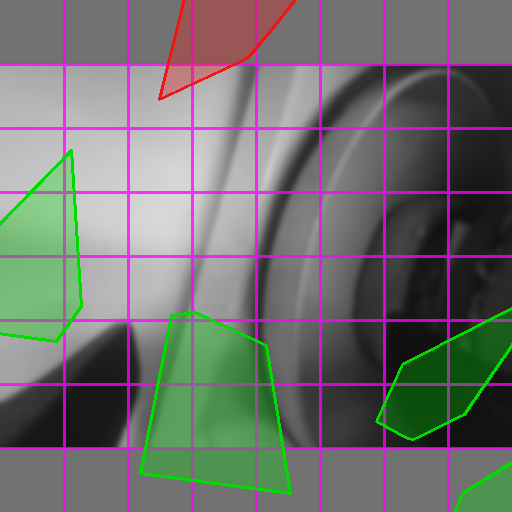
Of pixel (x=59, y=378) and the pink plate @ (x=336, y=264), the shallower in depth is pixel (x=59, y=378).
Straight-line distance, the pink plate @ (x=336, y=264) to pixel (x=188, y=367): 4 inches.
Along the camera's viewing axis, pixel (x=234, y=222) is 7 inches out.
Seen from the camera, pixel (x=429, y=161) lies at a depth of 9 inches.
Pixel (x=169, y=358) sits 9 inches from the camera.
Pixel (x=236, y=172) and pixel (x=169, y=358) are 4 inches apart.
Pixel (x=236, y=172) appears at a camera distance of 7 inches.
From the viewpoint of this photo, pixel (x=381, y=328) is 8 inches away.
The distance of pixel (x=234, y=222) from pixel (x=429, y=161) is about 5 inches.
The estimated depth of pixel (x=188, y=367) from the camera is 7 inches.
